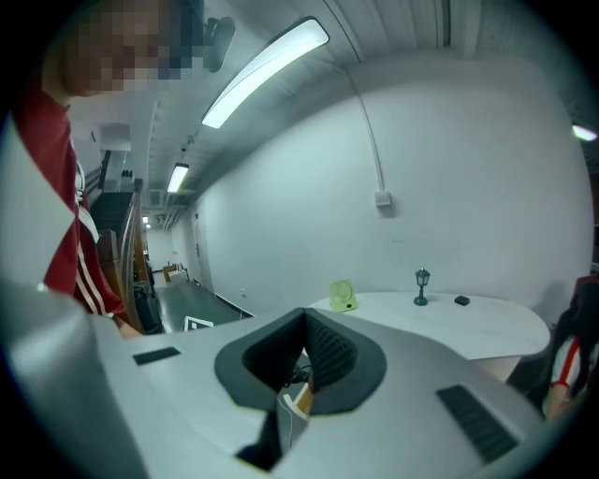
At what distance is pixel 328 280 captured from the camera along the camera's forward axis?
3.505 feet

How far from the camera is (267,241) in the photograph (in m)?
1.431

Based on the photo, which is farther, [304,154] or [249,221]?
[249,221]

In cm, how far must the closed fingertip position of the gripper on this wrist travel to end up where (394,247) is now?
89.5

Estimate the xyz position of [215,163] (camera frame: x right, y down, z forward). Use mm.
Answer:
(-1546, -1329, 2129)

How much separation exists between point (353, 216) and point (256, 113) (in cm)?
166.3

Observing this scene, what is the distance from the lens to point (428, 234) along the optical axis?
2.182ft

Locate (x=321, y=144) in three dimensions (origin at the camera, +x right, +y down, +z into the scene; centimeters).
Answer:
(15.4, -73.4, 99.3)

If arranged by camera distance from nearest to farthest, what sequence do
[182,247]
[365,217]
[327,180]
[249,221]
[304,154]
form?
[365,217]
[327,180]
[304,154]
[249,221]
[182,247]

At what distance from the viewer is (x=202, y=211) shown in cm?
258.7

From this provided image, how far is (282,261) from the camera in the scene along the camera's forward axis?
133.6 cm

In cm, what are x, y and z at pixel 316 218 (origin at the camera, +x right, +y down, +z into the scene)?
(11.5, -14.6, 107.9)

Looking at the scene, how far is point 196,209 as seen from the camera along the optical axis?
288.9 centimetres

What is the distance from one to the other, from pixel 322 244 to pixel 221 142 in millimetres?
2140

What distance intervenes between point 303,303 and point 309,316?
1267 mm

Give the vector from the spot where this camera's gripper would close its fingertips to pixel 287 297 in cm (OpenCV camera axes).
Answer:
(-13.5, 54.6, 123.6)

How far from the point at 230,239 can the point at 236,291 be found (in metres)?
0.812

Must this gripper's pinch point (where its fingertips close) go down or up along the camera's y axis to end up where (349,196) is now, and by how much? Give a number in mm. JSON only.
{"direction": "up", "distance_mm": 330}

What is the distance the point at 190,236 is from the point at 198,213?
1.121 meters

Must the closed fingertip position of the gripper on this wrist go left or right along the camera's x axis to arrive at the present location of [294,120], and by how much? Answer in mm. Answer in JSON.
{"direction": "left", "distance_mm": 66}

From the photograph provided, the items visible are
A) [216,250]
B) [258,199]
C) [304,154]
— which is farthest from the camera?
[216,250]

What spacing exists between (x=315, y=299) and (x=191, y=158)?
2897 mm

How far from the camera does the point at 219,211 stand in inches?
81.86

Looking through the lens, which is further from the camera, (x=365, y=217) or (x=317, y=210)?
(x=317, y=210)

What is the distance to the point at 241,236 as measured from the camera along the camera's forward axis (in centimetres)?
172.4

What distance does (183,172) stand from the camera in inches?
66.98

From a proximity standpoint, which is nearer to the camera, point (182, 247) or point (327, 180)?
point (327, 180)
